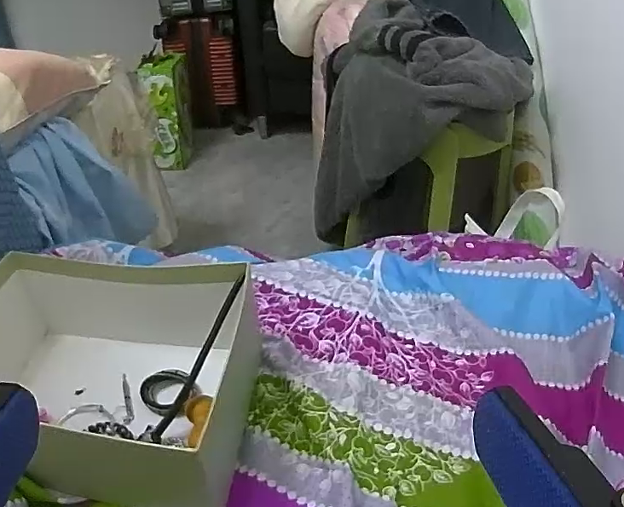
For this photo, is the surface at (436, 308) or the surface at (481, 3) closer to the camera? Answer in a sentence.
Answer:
In this photo, of the surface at (436, 308) and the surface at (481, 3), the one closer to the camera is the surface at (436, 308).
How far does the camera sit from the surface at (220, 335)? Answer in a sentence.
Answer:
Looking through the camera, the surface at (220, 335) is about 46 centimetres away.
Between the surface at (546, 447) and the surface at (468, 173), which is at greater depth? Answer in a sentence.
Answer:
Looking at the surface at (546, 447) and the surface at (468, 173), the one further back is the surface at (468, 173).
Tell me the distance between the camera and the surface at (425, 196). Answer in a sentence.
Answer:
In camera coordinates, the surface at (425, 196) has a depth of 93 centimetres.
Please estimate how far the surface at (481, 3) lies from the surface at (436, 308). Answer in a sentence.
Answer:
Between the surface at (481, 3) and the surface at (436, 308), the distance is 79 centimetres.
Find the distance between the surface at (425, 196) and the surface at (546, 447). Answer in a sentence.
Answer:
The 3D distance between the surface at (425, 196) and the surface at (546, 447) comes to 87 centimetres.
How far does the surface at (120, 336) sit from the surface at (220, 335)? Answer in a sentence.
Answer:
The actual distance between the surface at (220, 335) and the surface at (120, 336) is close to 11 centimetres.
